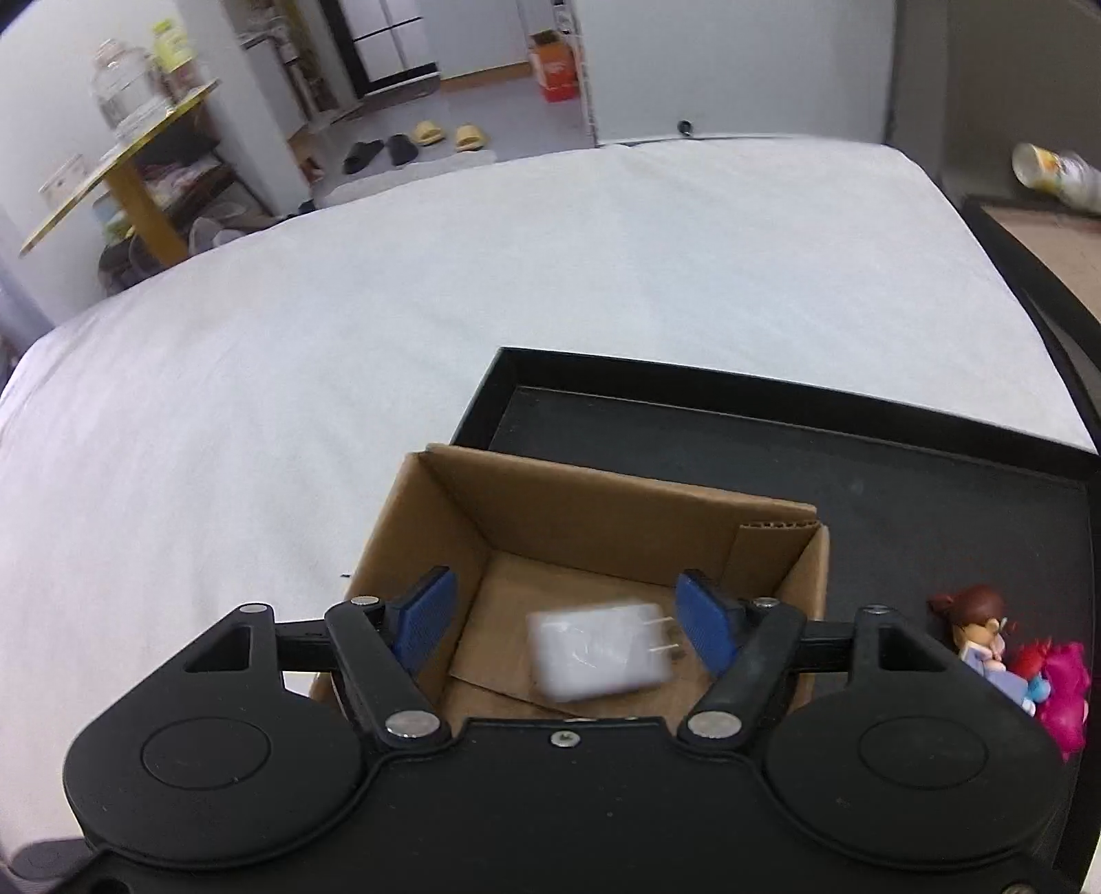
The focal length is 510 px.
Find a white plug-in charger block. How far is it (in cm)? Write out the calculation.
Pixel: (586, 653)
Opposite edges: (532, 659), (670, 645)
Span in pixels = √((670 - 532)² + (659 - 645)²) = 139 px
True span ≈ 5.7 cm
Depth = focal length × true span / span in pixels = 510 × 5.7 / 139 = 20.9 cm
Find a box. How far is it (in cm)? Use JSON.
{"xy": [533, 535], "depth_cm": 20.2}
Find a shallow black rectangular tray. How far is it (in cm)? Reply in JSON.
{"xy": [927, 500], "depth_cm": 22.3}
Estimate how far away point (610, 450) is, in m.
0.271
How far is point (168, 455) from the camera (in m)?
0.333
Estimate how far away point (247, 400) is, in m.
0.345
